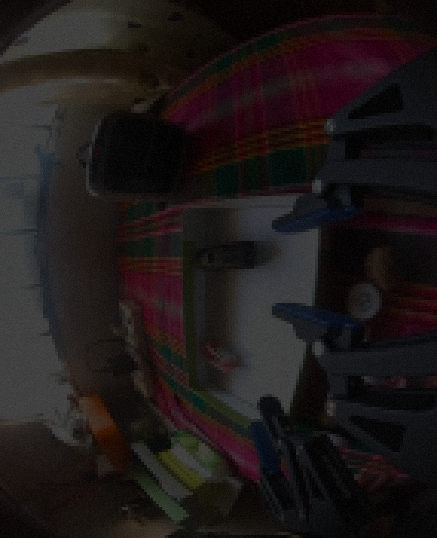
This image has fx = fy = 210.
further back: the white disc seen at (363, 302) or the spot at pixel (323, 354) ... The white disc seen at (363, 302).
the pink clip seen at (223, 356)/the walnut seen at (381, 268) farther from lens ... The pink clip.
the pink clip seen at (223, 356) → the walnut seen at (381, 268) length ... 18.7 centimeters.
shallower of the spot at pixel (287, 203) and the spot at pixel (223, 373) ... The spot at pixel (287, 203).
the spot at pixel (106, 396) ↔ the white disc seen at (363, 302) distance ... 71.7 centimeters.
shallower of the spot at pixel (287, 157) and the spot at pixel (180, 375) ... The spot at pixel (287, 157).
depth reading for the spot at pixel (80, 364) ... 45.2 centimeters.
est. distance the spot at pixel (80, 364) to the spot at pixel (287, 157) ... 68.0 centimeters.
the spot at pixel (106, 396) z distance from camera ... 49.4 centimeters.
